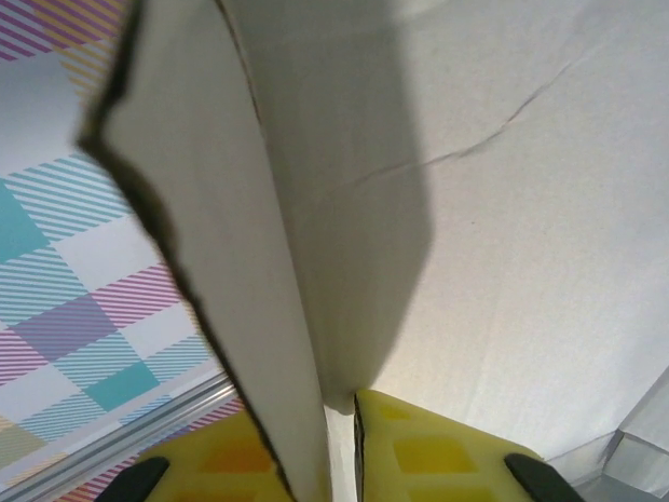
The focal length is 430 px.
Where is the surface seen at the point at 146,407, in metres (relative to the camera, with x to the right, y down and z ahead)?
(-0.320, 0.266, 0.713)

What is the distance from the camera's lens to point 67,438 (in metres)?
0.653

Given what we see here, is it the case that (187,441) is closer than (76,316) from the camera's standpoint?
Yes

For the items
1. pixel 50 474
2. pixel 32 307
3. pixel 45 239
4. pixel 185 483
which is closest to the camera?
pixel 185 483

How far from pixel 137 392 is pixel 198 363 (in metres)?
0.101

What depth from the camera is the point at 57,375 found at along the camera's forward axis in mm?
552

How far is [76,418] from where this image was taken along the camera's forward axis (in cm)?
63.0

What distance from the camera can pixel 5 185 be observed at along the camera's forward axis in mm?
367

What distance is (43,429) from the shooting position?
1.991 feet

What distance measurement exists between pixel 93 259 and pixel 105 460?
42.5 cm

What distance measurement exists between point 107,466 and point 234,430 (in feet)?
2.595

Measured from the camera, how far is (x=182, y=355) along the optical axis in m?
0.675

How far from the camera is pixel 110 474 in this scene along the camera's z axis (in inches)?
27.29

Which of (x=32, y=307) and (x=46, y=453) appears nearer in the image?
(x=32, y=307)

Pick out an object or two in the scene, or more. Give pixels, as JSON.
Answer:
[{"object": "box", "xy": [205, 206]}]

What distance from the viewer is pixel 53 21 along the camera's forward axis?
1.021 feet

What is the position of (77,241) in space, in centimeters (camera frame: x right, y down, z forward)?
(-27.2, -1.0, 44.1)
